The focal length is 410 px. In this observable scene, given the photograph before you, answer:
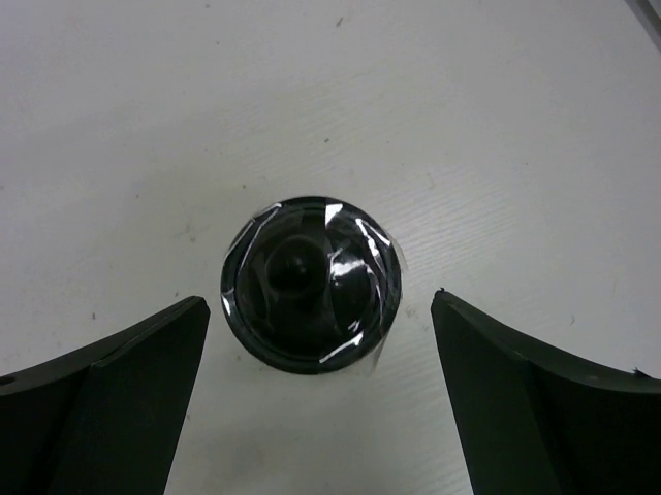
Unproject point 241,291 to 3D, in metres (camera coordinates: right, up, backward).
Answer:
(-0.031, -0.014, -0.137)

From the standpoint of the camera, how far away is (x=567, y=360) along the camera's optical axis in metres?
0.08

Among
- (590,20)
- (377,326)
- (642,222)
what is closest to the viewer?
(377,326)

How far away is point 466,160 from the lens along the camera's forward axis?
10.20 inches

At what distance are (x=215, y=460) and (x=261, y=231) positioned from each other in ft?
0.52

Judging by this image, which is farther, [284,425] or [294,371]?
[284,425]

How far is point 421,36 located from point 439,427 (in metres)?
0.25

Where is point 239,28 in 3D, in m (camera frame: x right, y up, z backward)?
(-0.066, 0.158, -0.285)

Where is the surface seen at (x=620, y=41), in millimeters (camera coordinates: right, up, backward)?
(195, 142, -272)

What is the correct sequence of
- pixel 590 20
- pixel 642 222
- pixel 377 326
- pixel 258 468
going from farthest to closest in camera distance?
pixel 590 20 > pixel 642 222 > pixel 258 468 > pixel 377 326

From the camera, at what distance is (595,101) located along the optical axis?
0.26m

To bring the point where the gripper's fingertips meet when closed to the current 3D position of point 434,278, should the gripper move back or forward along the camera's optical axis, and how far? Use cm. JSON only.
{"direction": "forward", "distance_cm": 9.6}

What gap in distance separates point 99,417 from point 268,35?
0.898 ft

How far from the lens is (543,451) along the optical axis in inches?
2.76

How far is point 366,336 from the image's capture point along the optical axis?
0.13m

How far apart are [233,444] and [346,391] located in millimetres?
71

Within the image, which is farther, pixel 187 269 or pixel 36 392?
pixel 187 269

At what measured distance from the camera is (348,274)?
13.3 cm

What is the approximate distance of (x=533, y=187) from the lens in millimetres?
254

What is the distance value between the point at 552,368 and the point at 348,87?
238 millimetres

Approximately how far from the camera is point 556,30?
276 mm

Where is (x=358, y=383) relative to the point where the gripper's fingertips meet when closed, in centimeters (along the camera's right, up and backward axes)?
(2.0, -5.7, -8.5)

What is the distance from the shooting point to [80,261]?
255mm

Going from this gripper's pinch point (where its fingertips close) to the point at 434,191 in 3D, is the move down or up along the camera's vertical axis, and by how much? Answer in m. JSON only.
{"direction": "up", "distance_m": 0.057}

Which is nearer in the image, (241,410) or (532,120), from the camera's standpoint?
(241,410)

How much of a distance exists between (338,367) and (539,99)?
0.23m

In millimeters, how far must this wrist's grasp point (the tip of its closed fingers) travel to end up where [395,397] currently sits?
113
